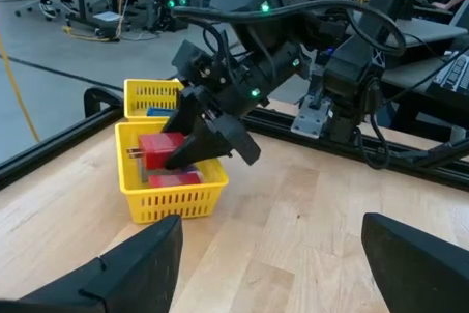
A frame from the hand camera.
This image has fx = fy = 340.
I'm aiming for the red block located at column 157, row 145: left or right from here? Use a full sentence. With the gripper as reference, the red block located at column 157, row 145 sits to the left.
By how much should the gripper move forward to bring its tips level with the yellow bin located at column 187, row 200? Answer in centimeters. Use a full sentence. The along-axis distance from the fingertips to the yellow bin located at column 187, row 200 works out to 23.2 cm.
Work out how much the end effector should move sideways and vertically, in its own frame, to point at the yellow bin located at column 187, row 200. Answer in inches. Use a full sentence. To line the gripper up with the yellow bin located at column 187, row 200 in its own frame, it should move 2.6 in to the left and 4.1 in down.
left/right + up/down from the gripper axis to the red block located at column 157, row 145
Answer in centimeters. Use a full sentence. The in-plane displacement from the gripper axis to the red block located at column 157, row 145 amounts to 10.7 cm to the left and 5.7 cm down.
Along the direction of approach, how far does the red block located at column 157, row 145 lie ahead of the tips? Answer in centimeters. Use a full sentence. The approach-axis offset between the TCP and the red block located at column 157, row 145 is 28.2 cm.
